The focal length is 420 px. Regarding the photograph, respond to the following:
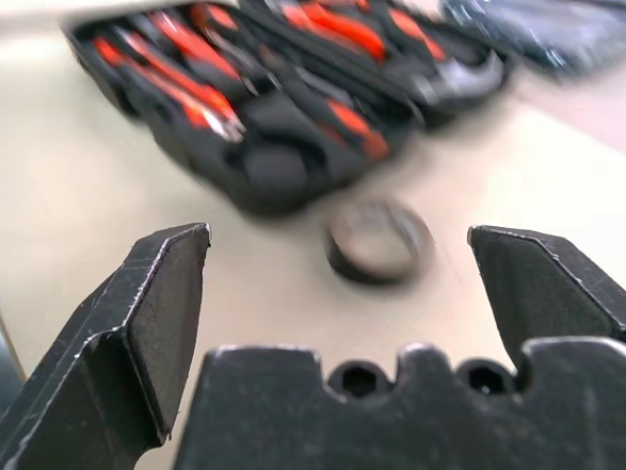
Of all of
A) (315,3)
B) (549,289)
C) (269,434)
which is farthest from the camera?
(315,3)

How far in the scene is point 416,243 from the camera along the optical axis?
0.208 m

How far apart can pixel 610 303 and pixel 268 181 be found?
173 mm

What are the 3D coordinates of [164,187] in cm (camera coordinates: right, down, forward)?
(-8.0, -2.6, 22.8)

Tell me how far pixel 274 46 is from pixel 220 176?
0.156 meters

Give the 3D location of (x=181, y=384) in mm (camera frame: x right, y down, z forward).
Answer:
(-24, 27, 77)

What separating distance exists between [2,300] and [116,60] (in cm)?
18.0

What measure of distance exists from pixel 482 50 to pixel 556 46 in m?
0.085

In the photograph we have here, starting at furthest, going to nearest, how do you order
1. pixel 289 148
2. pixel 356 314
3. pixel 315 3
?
pixel 315 3, pixel 289 148, pixel 356 314

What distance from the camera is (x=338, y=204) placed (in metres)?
0.237

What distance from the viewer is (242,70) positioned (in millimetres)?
287

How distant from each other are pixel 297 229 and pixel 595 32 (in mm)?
395

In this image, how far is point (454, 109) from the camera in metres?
0.278

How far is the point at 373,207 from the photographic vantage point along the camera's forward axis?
222 millimetres

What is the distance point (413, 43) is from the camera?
0.338 meters

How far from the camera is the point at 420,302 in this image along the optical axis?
0.194 meters

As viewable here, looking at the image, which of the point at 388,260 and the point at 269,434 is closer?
the point at 269,434

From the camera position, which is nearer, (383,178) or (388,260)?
(388,260)

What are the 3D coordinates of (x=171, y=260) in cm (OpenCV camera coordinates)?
(-2.6, 0.5, 7.6)

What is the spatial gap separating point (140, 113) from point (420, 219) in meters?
0.176

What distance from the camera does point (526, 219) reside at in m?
0.242

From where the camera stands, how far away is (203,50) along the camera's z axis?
30.0 cm

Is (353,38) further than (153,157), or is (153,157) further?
(353,38)
